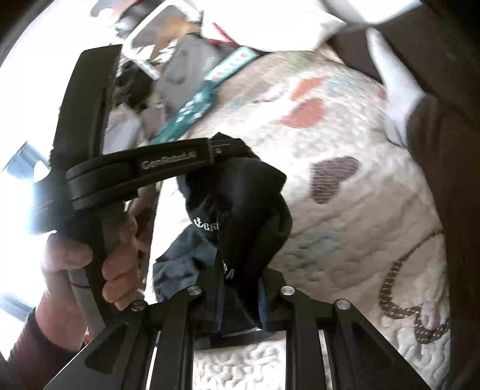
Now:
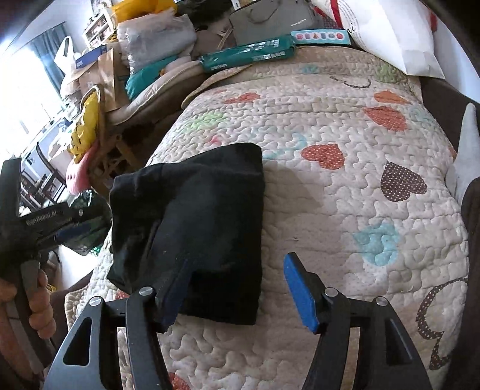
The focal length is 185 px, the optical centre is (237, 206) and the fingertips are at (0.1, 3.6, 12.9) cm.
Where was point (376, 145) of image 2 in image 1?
[300, 152]
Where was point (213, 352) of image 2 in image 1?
[224, 370]
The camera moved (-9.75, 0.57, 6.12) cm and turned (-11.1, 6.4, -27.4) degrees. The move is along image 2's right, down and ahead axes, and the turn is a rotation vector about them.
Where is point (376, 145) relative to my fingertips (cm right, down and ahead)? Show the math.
Same point in image 1: (300, 152)
Lens distortion: too large to triangulate
Estimated depth: about 21.0 cm
Right of the camera: about 21.0 cm
Down from the camera: about -9.3 cm
From the fingertips = (right, down, depth) - fingertips = (21.0, -9.3, 21.0) - (0.1, 3.6, 12.9) = (20.9, -12.9, 8.1) cm
Would closing now pinch that exact spot? no
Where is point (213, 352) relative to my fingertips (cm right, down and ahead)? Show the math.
Same point in image 1: (224, 370)
Lens distortion: too large to triangulate
Estimated depth: about 12.6 cm
Right of the camera: about -2.2 cm
Down from the camera: about 13.0 cm
From the fingertips = (right, down, depth) - fingertips = (-2.2, 13.0, 12.6) - (0.1, 3.6, 12.9) = (-2.3, 9.4, -0.3) cm
Would closing now pinch that exact spot? no
